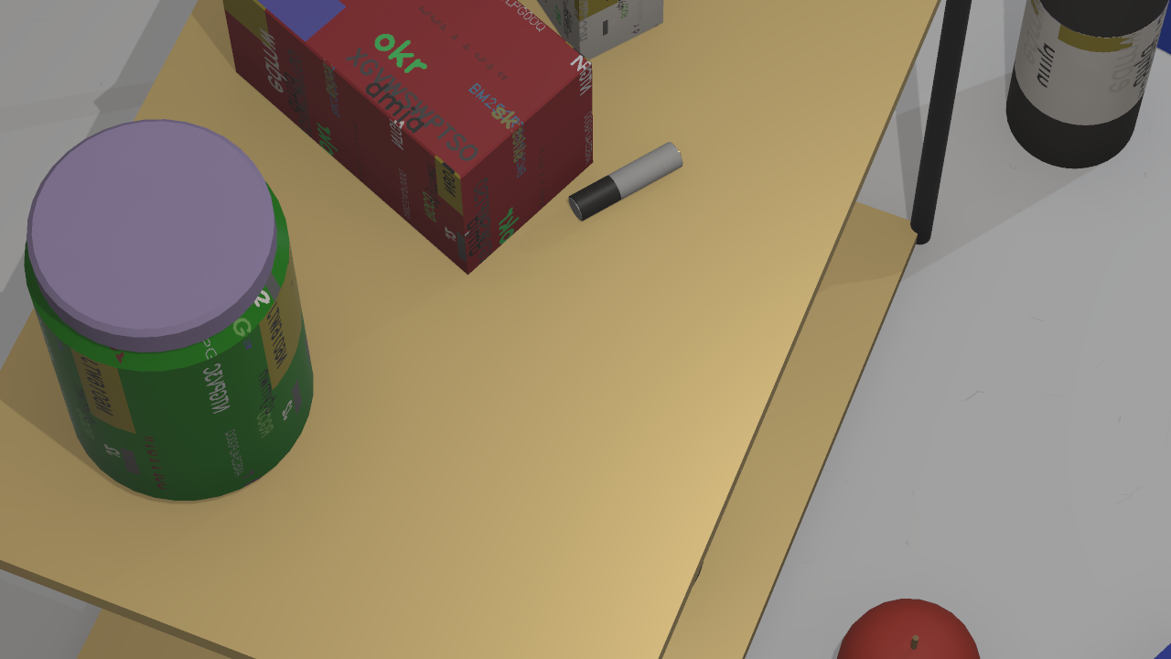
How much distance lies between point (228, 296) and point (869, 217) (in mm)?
509

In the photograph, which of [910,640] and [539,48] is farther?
[910,640]

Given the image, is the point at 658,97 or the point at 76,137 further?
the point at 76,137

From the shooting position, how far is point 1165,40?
8.104ft

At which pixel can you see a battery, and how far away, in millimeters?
[625,181], 1286 millimeters

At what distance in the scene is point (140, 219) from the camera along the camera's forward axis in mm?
1143

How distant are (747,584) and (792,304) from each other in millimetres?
251

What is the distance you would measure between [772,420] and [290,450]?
0.338 m

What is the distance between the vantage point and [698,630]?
148.7 centimetres

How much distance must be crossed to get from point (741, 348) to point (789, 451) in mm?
263

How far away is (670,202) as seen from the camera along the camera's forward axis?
50.94 inches

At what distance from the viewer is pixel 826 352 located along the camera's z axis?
60.83 inches

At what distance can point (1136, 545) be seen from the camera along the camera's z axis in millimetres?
1514

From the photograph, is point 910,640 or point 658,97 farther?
point 910,640

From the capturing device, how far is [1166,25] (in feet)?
8.122

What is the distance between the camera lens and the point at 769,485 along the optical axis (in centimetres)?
151.7

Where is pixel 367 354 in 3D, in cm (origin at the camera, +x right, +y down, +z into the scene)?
(-7.9, 0.9, 126.7)

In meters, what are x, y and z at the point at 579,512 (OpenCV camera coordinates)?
(-0.002, 0.065, 1.238)
